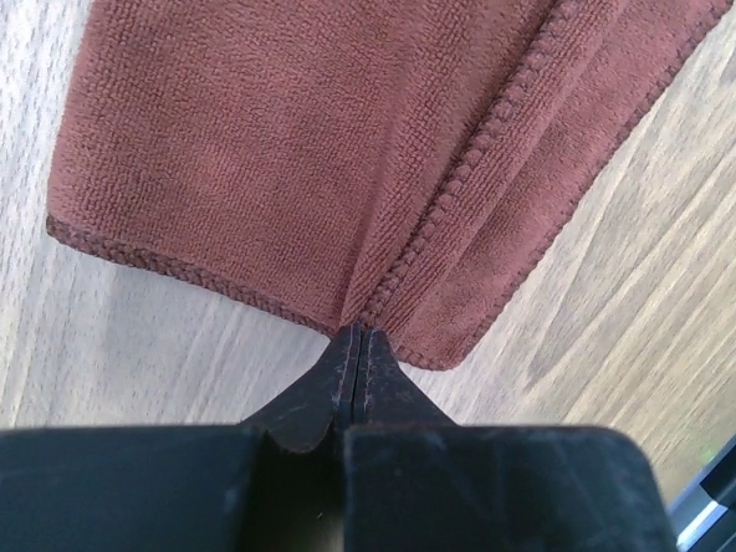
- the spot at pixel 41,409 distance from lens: 17 cm.
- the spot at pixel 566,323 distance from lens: 18 cm.
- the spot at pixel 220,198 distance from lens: 14 cm.
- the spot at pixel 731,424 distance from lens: 21 cm.
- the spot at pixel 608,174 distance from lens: 16 cm.
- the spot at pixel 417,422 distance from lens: 8 cm.
